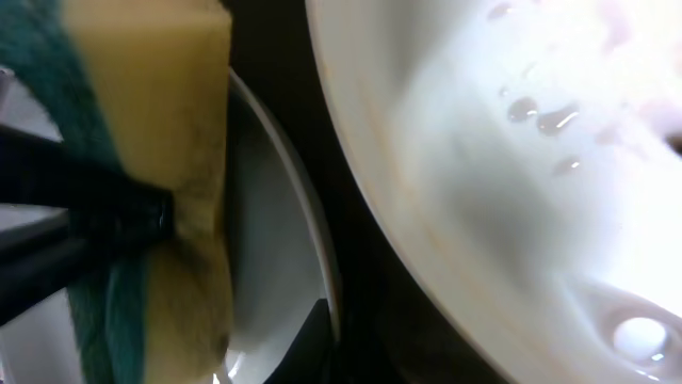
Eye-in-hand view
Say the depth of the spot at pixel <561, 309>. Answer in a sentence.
It's 7.2 cm away.
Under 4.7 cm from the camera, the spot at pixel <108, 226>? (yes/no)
no
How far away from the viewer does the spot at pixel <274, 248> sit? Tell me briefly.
Maybe 11.2 cm.
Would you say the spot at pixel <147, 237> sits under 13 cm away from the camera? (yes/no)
yes
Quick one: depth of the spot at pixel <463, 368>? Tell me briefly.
Looks like 8.7 cm.
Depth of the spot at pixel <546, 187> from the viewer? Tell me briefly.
About 7.2 cm.
